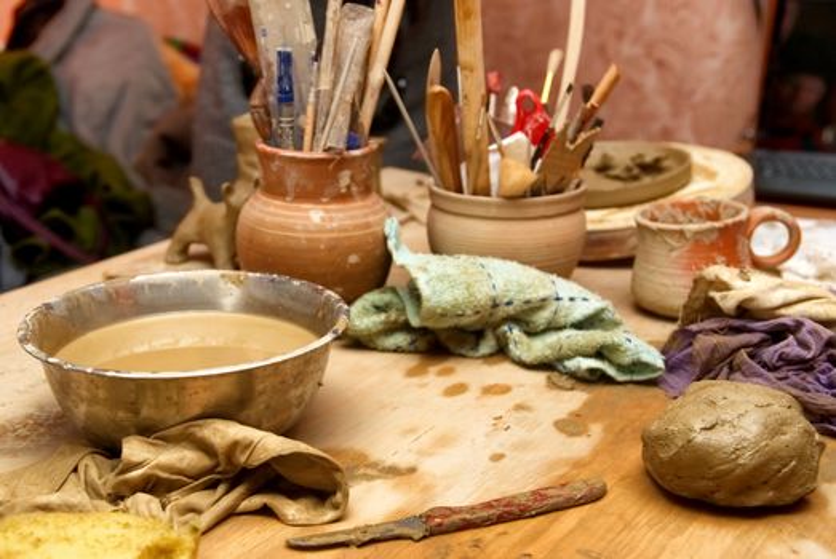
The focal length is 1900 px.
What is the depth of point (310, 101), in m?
1.544
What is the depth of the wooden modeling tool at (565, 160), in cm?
158.0
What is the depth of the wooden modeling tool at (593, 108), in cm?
159.6
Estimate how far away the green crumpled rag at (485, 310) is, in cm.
152.3
